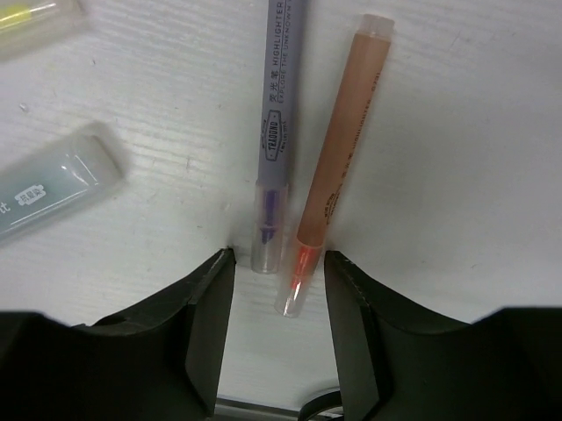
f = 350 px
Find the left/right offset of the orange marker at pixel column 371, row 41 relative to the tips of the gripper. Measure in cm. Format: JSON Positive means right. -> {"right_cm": 2.8}
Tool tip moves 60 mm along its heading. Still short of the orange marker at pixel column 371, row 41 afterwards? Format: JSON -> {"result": false}
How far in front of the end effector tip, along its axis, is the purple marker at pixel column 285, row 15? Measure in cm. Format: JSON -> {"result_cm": 3.0}
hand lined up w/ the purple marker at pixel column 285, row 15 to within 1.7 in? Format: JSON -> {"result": false}
